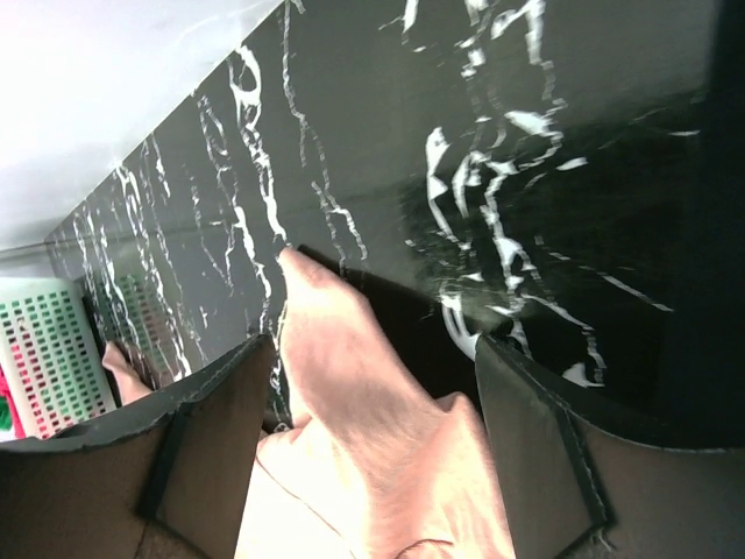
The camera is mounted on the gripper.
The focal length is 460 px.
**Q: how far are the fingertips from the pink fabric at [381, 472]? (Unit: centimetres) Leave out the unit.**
5.7

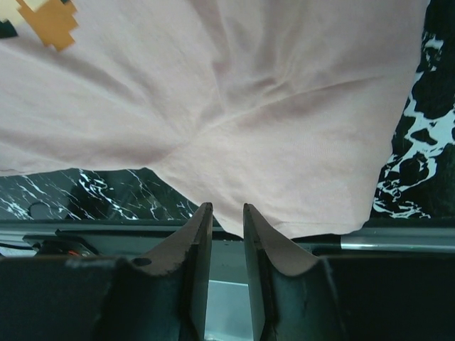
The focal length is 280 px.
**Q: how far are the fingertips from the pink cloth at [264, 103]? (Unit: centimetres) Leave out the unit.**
8.4

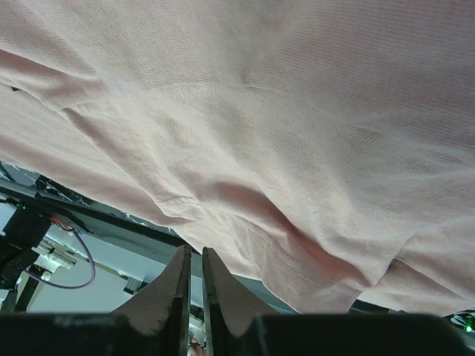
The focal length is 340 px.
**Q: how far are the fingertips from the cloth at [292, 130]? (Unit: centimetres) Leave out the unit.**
6.5

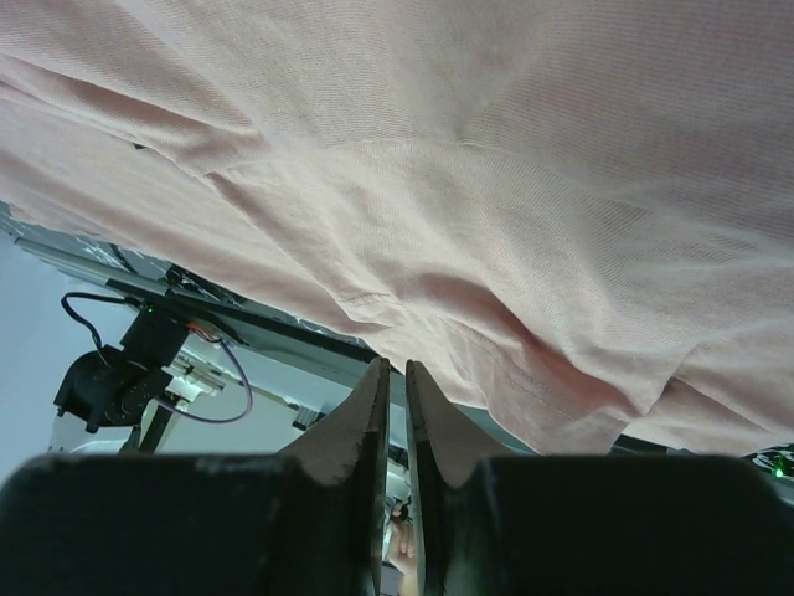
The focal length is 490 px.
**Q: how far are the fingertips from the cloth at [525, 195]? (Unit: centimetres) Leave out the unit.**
6.3

